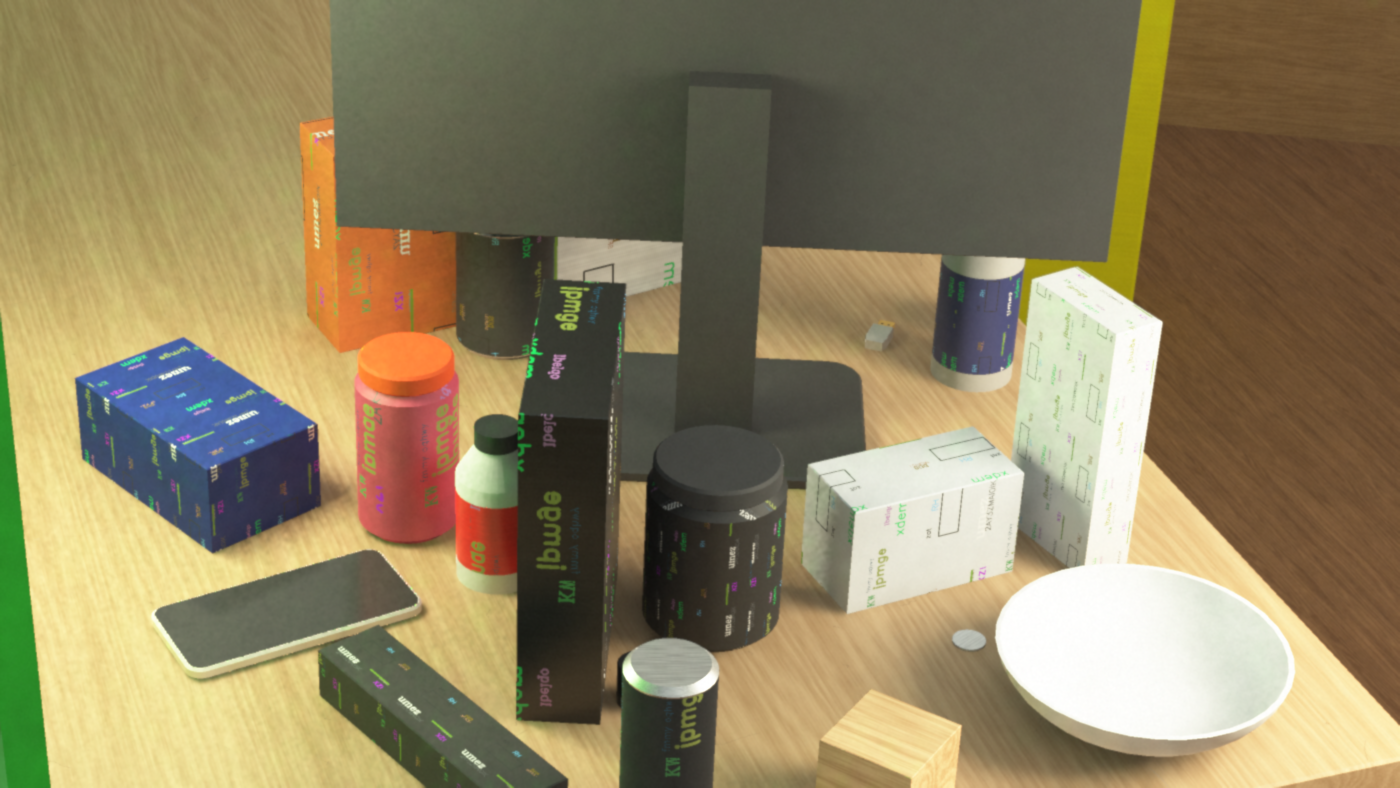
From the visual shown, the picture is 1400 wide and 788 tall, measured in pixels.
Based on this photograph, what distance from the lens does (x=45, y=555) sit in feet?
5.760

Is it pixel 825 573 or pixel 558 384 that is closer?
pixel 558 384

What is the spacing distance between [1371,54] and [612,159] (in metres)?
2.675

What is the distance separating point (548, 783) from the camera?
1.517 metres

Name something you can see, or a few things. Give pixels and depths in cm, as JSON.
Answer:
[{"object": "bottle", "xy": [488, 507], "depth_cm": 170.4}, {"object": "coin", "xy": [969, 640], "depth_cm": 171.2}]

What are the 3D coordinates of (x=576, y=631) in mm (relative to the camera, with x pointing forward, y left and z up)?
(1587, 74, -142)

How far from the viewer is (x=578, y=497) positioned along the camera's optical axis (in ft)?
5.049

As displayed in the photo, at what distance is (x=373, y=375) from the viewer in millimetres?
1722

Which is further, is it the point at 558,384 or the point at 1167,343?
the point at 1167,343

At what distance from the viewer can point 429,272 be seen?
2007 mm

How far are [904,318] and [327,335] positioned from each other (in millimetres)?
449

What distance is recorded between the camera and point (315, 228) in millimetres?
1986

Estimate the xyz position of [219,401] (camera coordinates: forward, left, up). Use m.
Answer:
(1.804, 0.326, -0.005)

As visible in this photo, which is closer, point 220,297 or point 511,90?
point 511,90

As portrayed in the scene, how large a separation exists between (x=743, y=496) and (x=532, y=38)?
0.363m

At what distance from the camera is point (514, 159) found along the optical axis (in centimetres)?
182.6

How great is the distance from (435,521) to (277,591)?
4.76 inches

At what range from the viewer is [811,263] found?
215.8 cm
